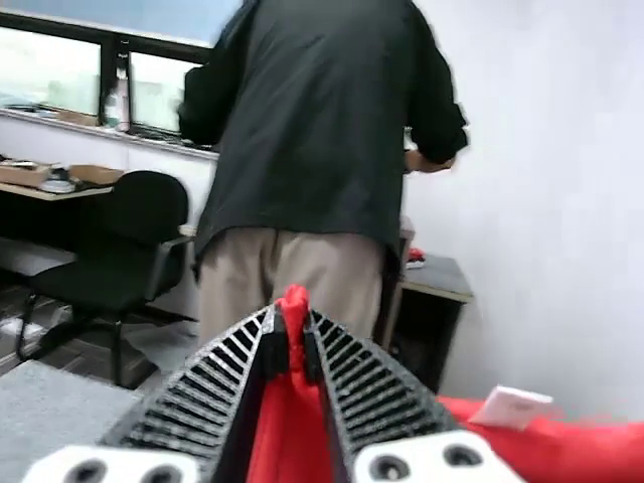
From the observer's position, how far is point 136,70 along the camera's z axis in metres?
2.423

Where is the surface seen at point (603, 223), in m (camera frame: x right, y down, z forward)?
(0.979, -0.039, 1.539)

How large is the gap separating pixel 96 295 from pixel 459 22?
1.814 meters

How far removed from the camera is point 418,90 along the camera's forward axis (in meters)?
0.935

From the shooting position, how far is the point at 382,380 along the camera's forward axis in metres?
0.101

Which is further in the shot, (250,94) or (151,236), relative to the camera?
(151,236)

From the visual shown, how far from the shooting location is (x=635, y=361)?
50.19 inches

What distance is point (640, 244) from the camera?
135.4 cm

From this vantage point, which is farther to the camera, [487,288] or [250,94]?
[487,288]

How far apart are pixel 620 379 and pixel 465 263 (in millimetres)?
733

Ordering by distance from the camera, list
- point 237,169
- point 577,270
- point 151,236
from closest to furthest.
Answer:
point 237,169, point 577,270, point 151,236

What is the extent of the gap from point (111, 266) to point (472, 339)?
167.4 centimetres

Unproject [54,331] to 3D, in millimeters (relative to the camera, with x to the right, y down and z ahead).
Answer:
(-1164, 437, 2096)

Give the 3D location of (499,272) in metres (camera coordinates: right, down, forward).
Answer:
(0.782, 0.151, 1.900)

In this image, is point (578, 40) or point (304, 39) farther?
point (578, 40)

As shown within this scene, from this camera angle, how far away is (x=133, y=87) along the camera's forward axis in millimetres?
2443

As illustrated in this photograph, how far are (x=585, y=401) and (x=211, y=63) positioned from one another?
1480 mm

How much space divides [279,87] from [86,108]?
211.1 cm

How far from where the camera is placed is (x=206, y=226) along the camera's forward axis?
835 millimetres

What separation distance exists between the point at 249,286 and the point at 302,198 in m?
0.187

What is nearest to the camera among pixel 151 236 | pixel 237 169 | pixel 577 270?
pixel 237 169

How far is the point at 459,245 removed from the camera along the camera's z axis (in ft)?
6.374

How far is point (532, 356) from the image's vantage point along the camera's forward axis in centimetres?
176.7
